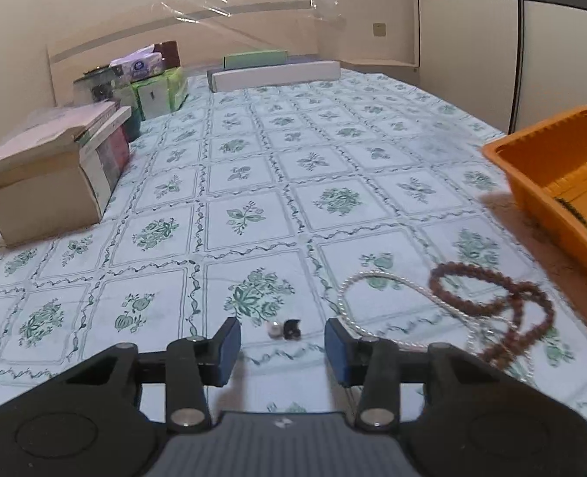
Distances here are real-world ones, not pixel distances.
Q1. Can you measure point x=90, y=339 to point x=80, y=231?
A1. 0.170 m

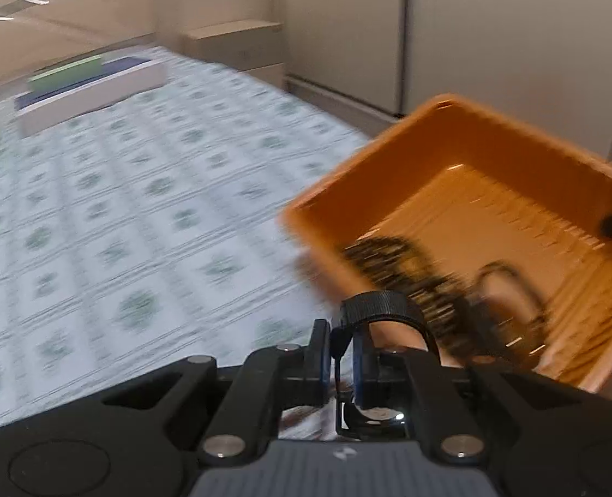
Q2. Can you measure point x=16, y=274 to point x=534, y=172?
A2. 0.535 m

